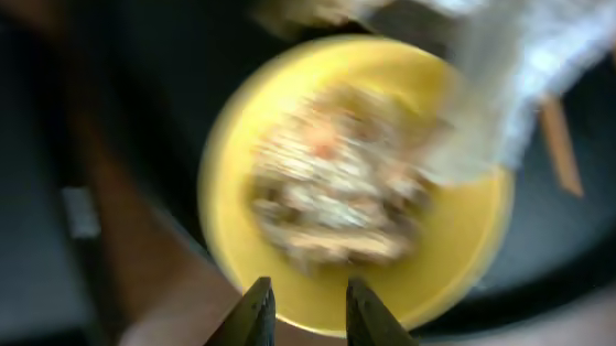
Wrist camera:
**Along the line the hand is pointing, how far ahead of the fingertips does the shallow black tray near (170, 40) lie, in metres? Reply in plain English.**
The fingertips would come level with the shallow black tray near (170, 40) after a forward move of 0.104 m.

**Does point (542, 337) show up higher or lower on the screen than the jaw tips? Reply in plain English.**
Point (542, 337) is lower in the image.

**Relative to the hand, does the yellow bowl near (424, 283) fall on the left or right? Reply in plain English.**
With the gripper as reference, the yellow bowl near (424, 283) sits to the right.

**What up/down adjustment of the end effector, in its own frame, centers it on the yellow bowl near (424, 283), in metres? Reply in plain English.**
In gripper coordinates, the vertical correction needed to align with the yellow bowl near (424, 283) is 0.044 m down.

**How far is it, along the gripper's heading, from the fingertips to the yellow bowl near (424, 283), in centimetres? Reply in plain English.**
The axial distance from the jaws to the yellow bowl near (424, 283) is 5.0 cm.

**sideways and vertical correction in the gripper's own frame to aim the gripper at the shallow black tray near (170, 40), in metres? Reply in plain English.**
In the gripper frame, pointing the fingers straight at the shallow black tray near (170, 40) calls for a shift of 0.066 m to the left and 0.052 m up.

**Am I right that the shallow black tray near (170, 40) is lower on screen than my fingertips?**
No.

